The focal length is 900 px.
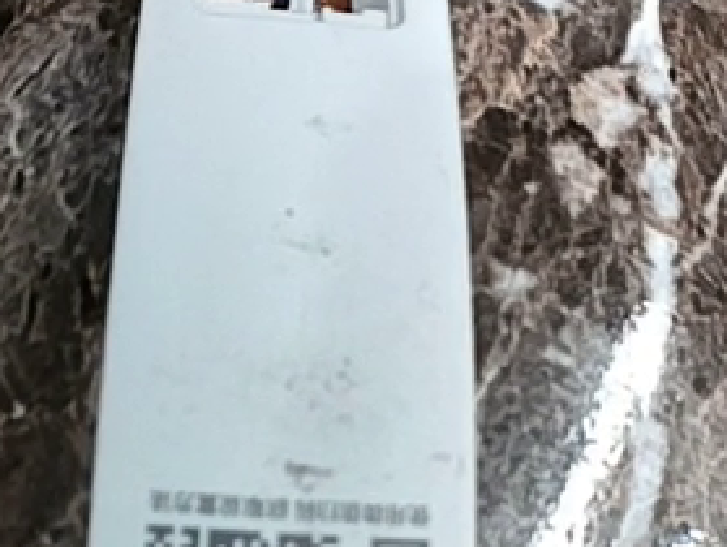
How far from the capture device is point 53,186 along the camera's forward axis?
0.357 feet

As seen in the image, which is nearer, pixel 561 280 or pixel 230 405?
pixel 230 405

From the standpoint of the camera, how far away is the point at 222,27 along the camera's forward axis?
96 millimetres

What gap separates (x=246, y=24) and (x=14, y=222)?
0.038m

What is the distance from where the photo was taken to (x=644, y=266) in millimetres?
122

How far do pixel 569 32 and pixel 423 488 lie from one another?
8.0cm

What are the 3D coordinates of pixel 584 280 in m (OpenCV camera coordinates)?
(0.030, 0.000, 0.119)

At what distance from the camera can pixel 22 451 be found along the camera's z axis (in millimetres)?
97

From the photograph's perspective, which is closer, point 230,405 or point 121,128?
point 230,405

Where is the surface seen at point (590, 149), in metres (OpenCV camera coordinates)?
(0.033, -0.018, 0.126)

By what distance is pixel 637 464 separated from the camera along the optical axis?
112 mm

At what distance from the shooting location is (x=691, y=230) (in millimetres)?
126

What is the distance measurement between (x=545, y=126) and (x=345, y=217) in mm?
48

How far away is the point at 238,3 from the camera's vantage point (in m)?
0.098

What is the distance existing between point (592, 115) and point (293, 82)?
0.053m

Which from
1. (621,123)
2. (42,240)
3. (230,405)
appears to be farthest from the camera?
(621,123)

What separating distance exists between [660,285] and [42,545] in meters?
0.088

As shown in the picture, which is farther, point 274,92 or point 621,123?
point 621,123

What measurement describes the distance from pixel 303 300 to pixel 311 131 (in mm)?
19

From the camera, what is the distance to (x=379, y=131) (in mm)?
94

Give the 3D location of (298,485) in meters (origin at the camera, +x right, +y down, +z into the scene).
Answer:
(-0.006, 0.019, 0.081)

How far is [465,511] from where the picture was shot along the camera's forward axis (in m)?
0.083

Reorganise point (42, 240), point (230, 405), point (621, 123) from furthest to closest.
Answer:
point (621, 123), point (42, 240), point (230, 405)
